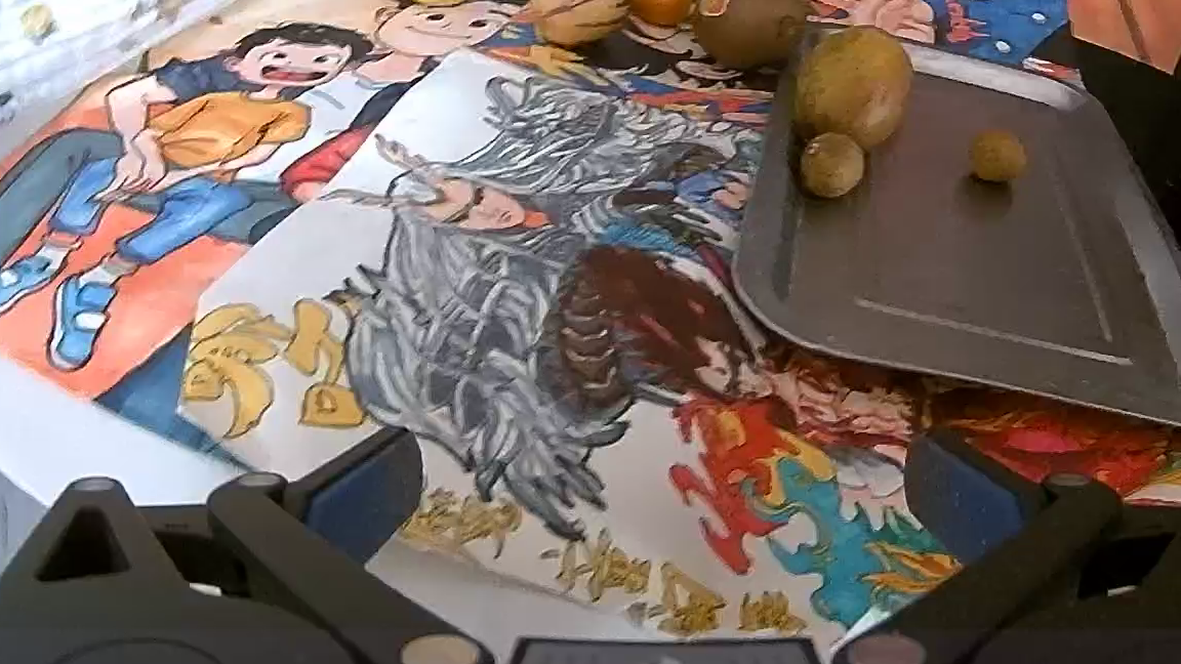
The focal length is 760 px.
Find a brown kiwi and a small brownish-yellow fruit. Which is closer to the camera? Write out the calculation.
Brown kiwi: at (750, 17), depth ≈ 38.1 cm
Small brownish-yellow fruit: at (830, 161), depth ≈ 30.7 cm
Depths: 30.7 < 38.1
Closer to the camera: small brownish-yellow fruit
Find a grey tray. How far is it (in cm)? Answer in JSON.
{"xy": [1053, 281], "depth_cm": 29.1}
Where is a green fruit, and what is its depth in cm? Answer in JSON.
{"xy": [853, 82], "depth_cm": 32.3}
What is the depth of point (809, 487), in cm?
20.0
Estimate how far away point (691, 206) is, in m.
0.286
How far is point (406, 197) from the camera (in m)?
0.272
